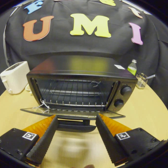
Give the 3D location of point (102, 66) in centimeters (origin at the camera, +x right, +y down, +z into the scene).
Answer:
(5.9, -6.2, 23.4)

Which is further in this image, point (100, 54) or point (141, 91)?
point (100, 54)

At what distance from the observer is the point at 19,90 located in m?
0.331

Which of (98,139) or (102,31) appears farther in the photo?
(102,31)

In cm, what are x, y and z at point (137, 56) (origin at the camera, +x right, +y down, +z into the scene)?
(57.6, -32.9, 63.5)

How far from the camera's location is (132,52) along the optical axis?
0.612 meters

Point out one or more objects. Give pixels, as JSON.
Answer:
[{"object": "toaster oven door handle", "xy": [75, 125]}]

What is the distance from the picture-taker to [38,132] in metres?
0.069

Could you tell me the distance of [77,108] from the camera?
27.4 cm

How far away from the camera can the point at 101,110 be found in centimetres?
27.4

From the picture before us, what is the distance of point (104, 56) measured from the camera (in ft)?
2.062

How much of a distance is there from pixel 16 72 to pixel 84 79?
1.232 feet

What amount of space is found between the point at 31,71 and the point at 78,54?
49.2cm

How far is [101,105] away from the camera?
0.278 meters

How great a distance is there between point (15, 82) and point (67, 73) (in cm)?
34.2

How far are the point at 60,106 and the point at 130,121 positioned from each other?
288mm

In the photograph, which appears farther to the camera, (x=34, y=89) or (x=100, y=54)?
(x=100, y=54)

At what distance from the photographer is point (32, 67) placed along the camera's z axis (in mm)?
612
